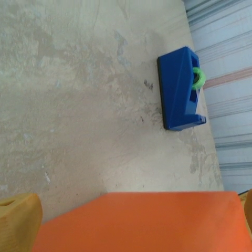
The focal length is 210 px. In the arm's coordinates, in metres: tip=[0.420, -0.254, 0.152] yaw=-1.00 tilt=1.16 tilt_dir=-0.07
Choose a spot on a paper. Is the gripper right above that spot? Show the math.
Paper: at (141, 231)
Going straight down, the gripper lands at: (12, 199)
Gap right in the image: about 0.032 m
Gap up in the image: about -0.018 m
Image right, in the arm's axes = (cos(yaw), sin(yaw)) = (cos(-1.00), sin(-1.00)) = (0.540, -0.841)
Image up, in the arm's axes = (-sin(yaw), cos(yaw)) = (0.841, 0.540)
Move = gap right * image right + gap up * image up = 0.032 * (0.540, -0.841) + (-0.018) * (0.841, 0.540) = (0.002, -0.037) m
New position = tip + move = (0.420, -0.254) + (0.002, -0.037) = (0.422, -0.291) m
Length of the move = sqrt(0.002^2 + (-0.037)^2) = 0.037 m
Lined up (within 0.02 m)? 0.037 >= 0.02, so no
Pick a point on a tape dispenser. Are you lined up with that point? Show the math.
Tape dispenser: at (180, 89)
Going straight down, the gripper lands at: (12, 199)
Gap right in the image: about 0.230 m
Gap up in the image: about 0.198 m
Image right, in the arm's axes = (cos(yaw), sin(yaw)) = (cos(-1.00), sin(-1.00)) = (0.540, -0.841)
Image up, in the arm's axes = (-sin(yaw), cos(yaw)) = (0.841, 0.540)
Move = gap right * image right + gap up * image up = 0.230 * (0.540, -0.841) + 0.198 * (0.841, 0.540) = (0.291, -0.087) m
New position = tip + move = (0.420, -0.254) + (0.291, -0.087) = (0.711, -0.341) m
Length of the move = sqrt(0.291^2 + (-0.087)^2) = 0.304 m
Lined up (within 0.02 m)? 0.304 >= 0.02, so no
